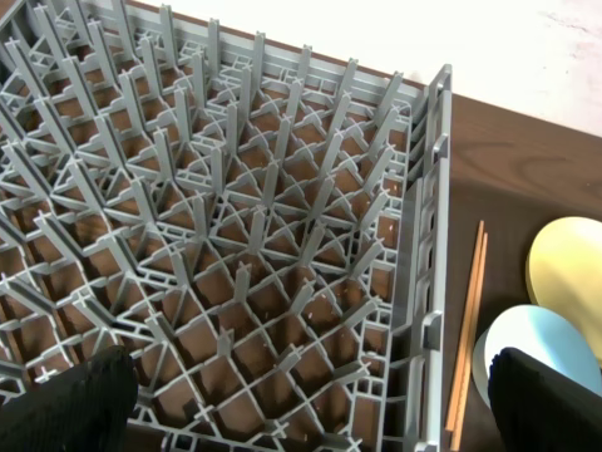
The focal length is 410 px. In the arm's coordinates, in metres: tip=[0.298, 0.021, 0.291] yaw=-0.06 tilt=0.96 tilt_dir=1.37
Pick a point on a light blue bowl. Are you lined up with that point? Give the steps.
Light blue bowl: at (528, 328)
Spot straight below the gripper: (239, 421)
Offset right in the image ≈ 0.275 m
Offset up in the image ≈ 0.087 m
Image right, in the arm's axes = (cos(yaw), sin(yaw)) = (cos(-0.06), sin(-0.06)) = (0.998, -0.060)
Image up, in the arm's axes = (-sin(yaw), cos(yaw)) = (0.060, 0.998)
Move = offset right * image right + offset up * image up = 0.275 * (0.998, -0.060) + 0.087 * (0.060, 0.998) = (0.280, 0.070) m
Target = tip + move = (0.298, 0.021) + (0.280, 0.070) = (0.578, 0.091) m
Distance to move = sqrt(0.280^2 + 0.070^2) = 0.289 m
Lined up (within 0.02 m)? 0.289 >= 0.02, so no
